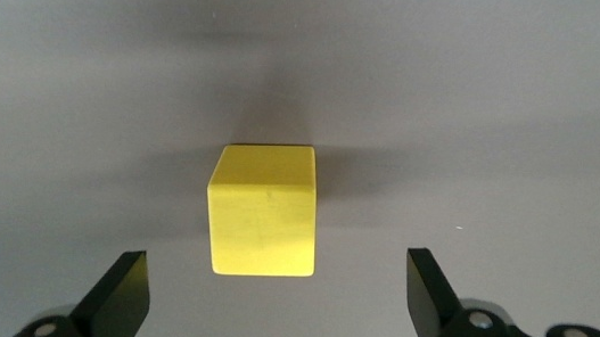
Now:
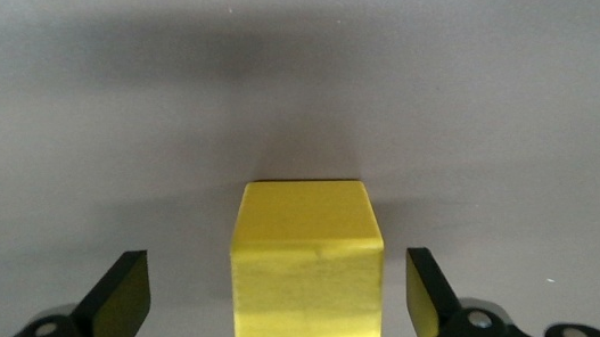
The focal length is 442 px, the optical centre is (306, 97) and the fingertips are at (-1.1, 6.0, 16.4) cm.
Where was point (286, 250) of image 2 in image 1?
[247, 191]
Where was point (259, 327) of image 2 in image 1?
[227, 245]
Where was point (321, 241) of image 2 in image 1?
[272, 186]
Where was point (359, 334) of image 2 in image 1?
[298, 253]
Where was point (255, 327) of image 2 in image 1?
[225, 245]
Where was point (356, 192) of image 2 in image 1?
[306, 154]
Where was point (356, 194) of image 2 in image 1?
[306, 154]
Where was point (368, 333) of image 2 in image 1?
[305, 252]
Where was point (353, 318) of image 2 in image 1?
[294, 241]
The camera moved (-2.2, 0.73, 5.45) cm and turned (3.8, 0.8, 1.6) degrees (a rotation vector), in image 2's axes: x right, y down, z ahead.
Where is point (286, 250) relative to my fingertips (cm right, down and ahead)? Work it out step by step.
Match in image 1: (247, 191)
Lens distortion: small
Corrected for the turn = (247, 191) rotated by (-3.8, -0.8, -1.6) degrees = (243, 224)
Disparity in x = 243 - 286 = -43 px
Pixels from centre = 243 - 306 = -63 px
Depth = (focal length × move right - pixels from centre × move ahead) / disparity = (442 × (-2.2) - (-63) × 5.45) / (-43) = (-972.4 - (-343.35)) / (-43) = -629.05 / (-43) = 14.6 cm
Right of the camera = (x - centre x) × depth / focal length = (286 - 306) × 14.6 / 442 = -0.7 cm
Down from the camera = (y - centre y) × depth / focal length = (250 - 97) × 14.6 / 442 = 5.1 cm
Offset = (right, down, depth) - fingertips = (-0.7, 5.1, 14.6) - (-1.1, 6.0, 16.4) = (0.4, -0.9, -1.8) cm
Would closing now pinch that exact spot? maybe
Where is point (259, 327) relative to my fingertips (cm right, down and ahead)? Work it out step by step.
Match in image 1: (227, 245)
Lens distortion: small
Corrected for the turn = (227, 245) rotated by (-3.8, -0.8, -1.6) degrees = (223, 281)
Disparity in y = 281 - 327 = -46 px
Pixels from centre = 281 - 97 = 184 px
Depth = (focal length × move down - pixels from centre × move ahead) / disparity = (442 × 0.73 - 184 × 5.45) / (-46) = (322.66 - 1002.8) / (-46) = -680.14 / (-46) = 14.8 cm
Right of the camera = (x - centre x) × depth / focal length = (259 - 306) × 14.8 / 442 = -1.6 cm
Down from the camera = (y - centre y) × depth / focal length = (327 - 97) × 14.8 / 442 = 7.7 cm
Offset = (right, down, depth) - fingertips = (-1.6, 7.7, 14.8) - (-1.1, 6.0, 16.4) = (-0.5, 1.7, -1.6) cm
Would closing now pinch that exact spot? maybe
